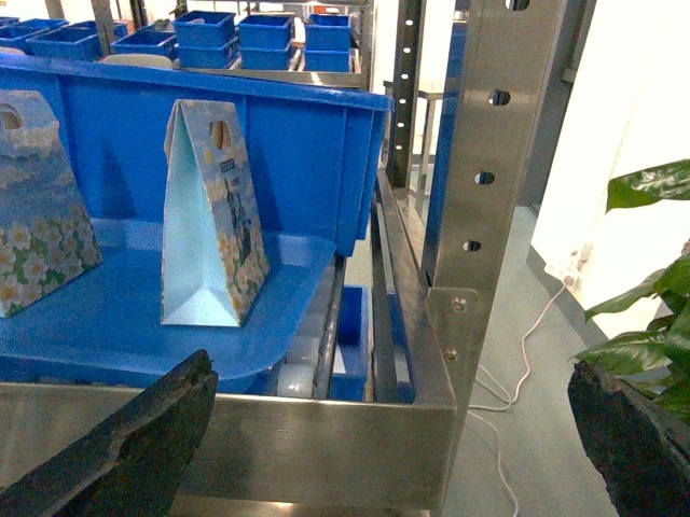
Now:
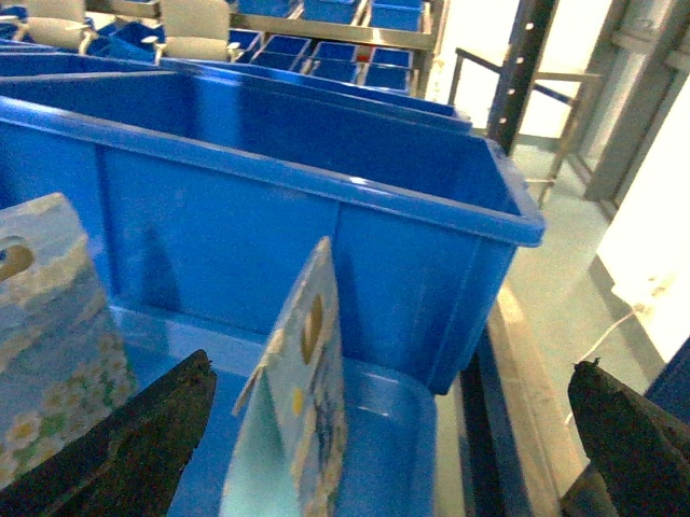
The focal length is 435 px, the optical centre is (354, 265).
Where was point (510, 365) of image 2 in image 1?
[398, 231]
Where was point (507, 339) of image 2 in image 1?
[400, 223]
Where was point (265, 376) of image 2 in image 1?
[181, 112]
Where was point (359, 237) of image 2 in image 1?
[263, 124]
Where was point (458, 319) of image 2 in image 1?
[345, 181]
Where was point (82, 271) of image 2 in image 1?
[56, 149]
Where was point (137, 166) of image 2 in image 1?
[94, 91]
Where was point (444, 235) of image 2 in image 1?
[322, 112]
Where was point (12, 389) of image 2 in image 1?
[11, 203]
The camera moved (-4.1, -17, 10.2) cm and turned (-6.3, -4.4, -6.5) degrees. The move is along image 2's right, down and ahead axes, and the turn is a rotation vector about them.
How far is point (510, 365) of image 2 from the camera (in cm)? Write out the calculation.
Match in image 1: (398, 231)
Lens distortion: small
With the camera's turn undone = (398, 231) rotated by (6.3, 4.4, 6.5) degrees = (439, 189)
Parallax in y = 189 - 365 = -176 px
Pixels from centre = 189 - 265 = -76 px
Depth = (focal length × move down - pixels from centre × move ahead) / parallax = (435 × (-17) - (-76) × 10.2) / (-176) = (-7395 - (-775.2)) / (-176) = -6619.8 / (-176) = 37.6 cm
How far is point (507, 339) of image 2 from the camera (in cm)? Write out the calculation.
Match in image 1: (400, 223)
Lens distortion: small
With the camera's turn undone = (400, 223) rotated by (6.3, 4.4, 6.5) degrees = (442, 181)
Parallax in y = 181 - 339 = -158 px
Pixels from centre = 181 - 265 = -84 px
Depth = (focal length × move down - pixels from centre × move ahead) / parallax = (435 × (-17) - (-84) × 10.2) / (-158) = (-7395 - (-856.8)) / (-158) = -6538.2 / (-158) = 41.4 cm
